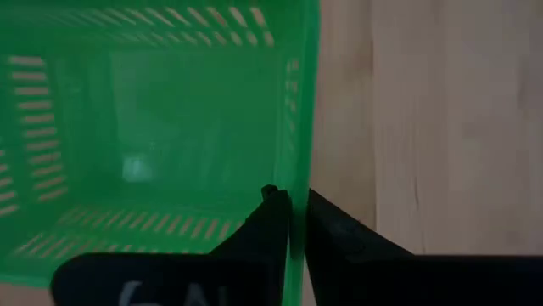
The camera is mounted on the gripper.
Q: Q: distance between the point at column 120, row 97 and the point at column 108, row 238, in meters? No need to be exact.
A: 0.08m.
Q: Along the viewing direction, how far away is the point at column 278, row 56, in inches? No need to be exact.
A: 6in.
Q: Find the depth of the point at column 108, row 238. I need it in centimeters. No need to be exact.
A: 16cm.
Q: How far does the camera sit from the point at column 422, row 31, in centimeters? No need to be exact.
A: 17cm.
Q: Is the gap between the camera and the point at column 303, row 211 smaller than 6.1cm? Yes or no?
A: No.
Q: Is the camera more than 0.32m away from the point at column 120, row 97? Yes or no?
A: No.
